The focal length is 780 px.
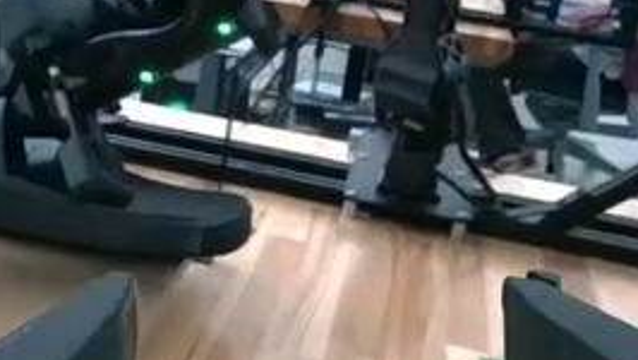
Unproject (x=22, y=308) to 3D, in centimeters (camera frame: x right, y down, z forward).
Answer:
(-19.2, 8.3, 49.0)

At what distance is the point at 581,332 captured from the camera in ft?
0.29

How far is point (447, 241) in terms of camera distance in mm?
772

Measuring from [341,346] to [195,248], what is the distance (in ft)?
0.44

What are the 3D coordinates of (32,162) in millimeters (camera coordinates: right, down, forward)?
(-199, -13, 526)

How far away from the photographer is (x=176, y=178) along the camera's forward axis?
0.81 meters

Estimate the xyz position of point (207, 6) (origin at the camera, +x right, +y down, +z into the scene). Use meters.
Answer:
(-0.067, -0.103, 0.459)

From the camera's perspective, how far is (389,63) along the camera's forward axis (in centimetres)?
76.7

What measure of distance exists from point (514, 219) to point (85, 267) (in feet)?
1.42

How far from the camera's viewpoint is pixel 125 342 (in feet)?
0.31

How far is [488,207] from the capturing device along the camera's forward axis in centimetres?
79.5

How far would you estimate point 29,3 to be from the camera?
0.47m

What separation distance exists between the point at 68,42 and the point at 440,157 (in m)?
0.43

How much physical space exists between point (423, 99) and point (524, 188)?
176 mm

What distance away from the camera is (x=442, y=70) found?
29.46 inches

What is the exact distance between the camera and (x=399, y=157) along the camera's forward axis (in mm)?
794

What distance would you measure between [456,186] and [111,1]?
458 mm

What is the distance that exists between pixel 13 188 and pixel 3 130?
4.0 cm
